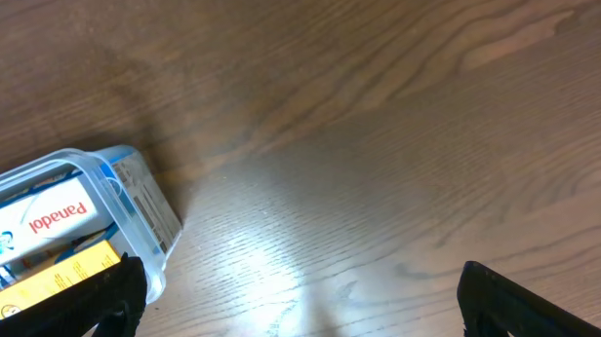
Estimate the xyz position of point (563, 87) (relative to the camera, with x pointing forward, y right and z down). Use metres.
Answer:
(0.327, 0.275, -0.085)

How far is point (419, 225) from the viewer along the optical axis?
13.96 inches

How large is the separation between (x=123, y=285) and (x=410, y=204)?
0.313 metres

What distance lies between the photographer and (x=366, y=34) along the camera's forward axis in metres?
0.303

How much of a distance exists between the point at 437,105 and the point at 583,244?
0.257 m

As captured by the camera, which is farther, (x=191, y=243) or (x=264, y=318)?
(x=264, y=318)

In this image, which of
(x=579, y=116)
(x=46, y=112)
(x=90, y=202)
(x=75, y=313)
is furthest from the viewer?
(x=579, y=116)

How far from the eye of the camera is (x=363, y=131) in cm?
32.5

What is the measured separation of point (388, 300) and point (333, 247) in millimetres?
99

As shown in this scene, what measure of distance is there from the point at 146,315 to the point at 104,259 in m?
0.150

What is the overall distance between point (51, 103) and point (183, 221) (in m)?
0.169

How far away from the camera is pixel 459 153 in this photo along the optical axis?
0.337m

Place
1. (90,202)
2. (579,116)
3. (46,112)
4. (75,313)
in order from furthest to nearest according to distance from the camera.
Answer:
(579,116) > (46,112) > (90,202) > (75,313)

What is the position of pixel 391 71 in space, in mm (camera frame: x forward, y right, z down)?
(313, 90, -96)

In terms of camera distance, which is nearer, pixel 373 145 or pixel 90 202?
pixel 90 202

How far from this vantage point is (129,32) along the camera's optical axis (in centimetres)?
29.0

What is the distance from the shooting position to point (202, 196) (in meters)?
0.332

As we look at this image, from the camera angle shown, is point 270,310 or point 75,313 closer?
point 75,313

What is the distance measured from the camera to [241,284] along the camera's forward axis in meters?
0.359

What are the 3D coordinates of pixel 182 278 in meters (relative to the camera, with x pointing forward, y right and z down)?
(0.353, -0.131, 0.123)

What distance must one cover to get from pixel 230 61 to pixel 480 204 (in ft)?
1.012

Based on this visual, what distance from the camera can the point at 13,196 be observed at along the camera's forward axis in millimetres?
276

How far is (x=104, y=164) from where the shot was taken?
0.249 m
